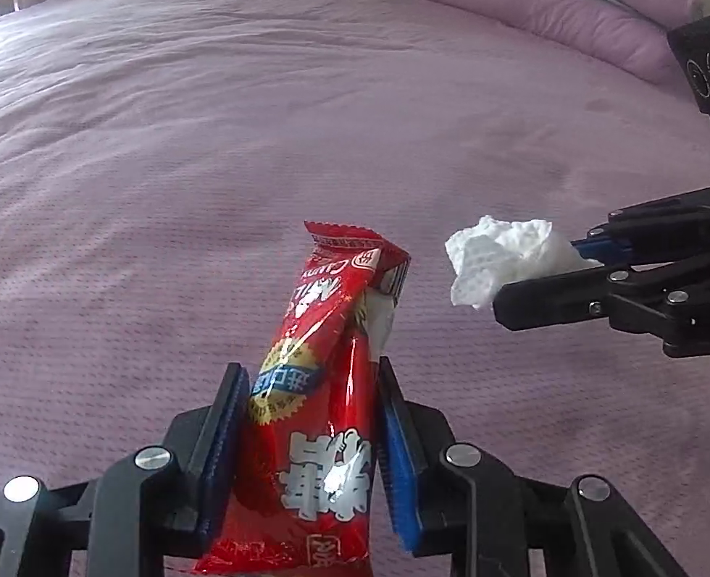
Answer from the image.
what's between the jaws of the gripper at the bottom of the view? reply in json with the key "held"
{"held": "red snack packet"}
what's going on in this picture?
a black gripper in front has a shiny red packet between its jaws, while another gripper on the right holds a crumpled white tissue above a pinkish-purple fabric surface.
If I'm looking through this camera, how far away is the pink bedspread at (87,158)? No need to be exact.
280 mm
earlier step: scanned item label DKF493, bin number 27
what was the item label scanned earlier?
the scanned item label was DKF493.
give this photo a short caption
two robot grippers over a pinkish-purple cloth
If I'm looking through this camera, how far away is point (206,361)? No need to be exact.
182 mm
